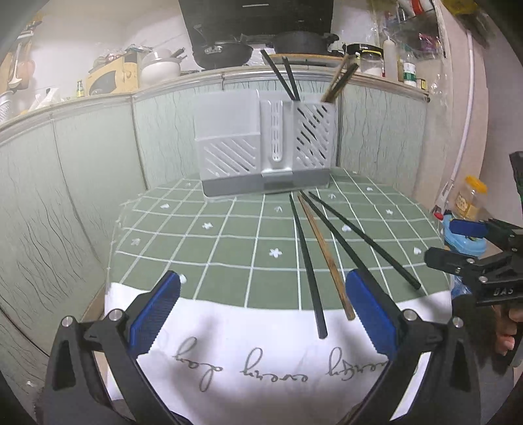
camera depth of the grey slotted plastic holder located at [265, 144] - 312 mm
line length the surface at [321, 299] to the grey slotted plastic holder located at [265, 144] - 247 mm
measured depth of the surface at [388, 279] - 179 mm
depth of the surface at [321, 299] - 169 mm
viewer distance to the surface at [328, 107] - 291 mm
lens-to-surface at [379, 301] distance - 73 mm
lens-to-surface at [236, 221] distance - 283 mm
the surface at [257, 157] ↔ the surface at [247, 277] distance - 199 mm
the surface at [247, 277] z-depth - 195 mm
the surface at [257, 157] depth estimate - 316 mm
